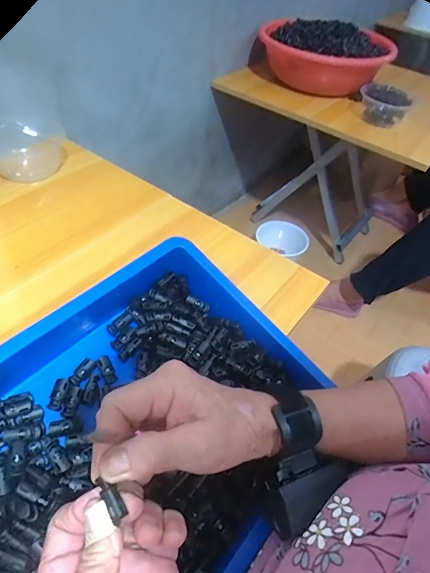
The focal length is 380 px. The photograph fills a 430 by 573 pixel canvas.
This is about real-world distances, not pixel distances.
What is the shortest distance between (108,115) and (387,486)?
2.783 feet

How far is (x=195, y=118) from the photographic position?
109.8 centimetres

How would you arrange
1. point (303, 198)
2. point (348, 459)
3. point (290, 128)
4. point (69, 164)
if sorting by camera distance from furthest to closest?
1. point (303, 198)
2. point (290, 128)
3. point (69, 164)
4. point (348, 459)

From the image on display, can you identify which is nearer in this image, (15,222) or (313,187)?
(15,222)

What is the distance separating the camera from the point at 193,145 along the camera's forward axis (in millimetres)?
1160

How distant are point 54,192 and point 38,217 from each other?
0.05m

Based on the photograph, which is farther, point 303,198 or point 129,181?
point 303,198

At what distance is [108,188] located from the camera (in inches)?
25.67

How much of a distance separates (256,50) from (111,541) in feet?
4.06

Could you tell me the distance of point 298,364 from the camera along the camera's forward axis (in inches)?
15.06

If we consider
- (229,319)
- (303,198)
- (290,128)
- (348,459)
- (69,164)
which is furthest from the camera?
(303,198)

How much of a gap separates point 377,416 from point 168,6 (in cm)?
84.5

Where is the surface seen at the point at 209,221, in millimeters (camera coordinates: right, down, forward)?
(-8, -104, 619)

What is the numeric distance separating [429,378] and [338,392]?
0.08 meters

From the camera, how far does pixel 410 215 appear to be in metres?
1.54

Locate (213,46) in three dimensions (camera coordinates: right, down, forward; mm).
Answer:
(-4, -616, 986)

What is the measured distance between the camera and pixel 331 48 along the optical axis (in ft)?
3.30

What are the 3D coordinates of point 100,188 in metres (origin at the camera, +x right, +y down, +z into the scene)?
(-0.194, -0.167, 0.653)

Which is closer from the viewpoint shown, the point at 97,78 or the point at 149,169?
the point at 97,78

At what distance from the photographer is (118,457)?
238 mm

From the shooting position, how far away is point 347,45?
104.6 cm

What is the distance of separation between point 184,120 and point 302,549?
3.405 ft

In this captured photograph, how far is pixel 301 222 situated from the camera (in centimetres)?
156.4
